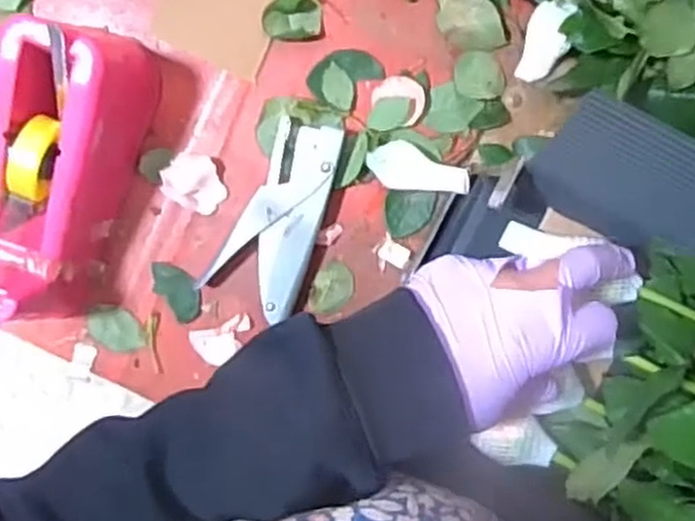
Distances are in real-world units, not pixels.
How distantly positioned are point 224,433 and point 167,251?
26.8 cm

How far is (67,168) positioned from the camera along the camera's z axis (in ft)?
1.592

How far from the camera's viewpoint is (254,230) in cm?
55.0

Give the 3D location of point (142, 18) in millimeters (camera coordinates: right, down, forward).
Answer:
(-148, -175, 553)

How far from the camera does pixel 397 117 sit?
55.6 centimetres

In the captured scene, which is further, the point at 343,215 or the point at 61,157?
the point at 343,215

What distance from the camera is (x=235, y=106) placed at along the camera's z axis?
0.560m

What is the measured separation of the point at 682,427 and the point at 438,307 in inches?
6.04

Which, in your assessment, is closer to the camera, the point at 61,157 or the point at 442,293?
the point at 442,293

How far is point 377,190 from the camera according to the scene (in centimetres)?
56.7

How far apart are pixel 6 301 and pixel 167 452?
198 millimetres

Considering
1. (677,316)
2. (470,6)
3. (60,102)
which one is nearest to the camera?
(677,316)

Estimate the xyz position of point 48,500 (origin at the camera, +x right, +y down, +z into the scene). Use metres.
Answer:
(-0.130, 0.104, 0.335)

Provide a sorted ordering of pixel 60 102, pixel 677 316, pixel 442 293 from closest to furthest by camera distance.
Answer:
1. pixel 442 293
2. pixel 677 316
3. pixel 60 102

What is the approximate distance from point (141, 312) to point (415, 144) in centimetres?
24.2

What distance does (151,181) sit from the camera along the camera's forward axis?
567mm

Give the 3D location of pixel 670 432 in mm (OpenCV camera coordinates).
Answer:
(172, 92, 397)

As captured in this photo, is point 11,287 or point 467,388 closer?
point 467,388

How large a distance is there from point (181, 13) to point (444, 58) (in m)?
0.192

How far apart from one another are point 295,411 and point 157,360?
279 mm

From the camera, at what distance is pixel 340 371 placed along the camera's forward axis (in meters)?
0.330

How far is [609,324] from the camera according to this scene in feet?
1.226

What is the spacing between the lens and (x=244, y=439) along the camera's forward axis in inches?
13.31
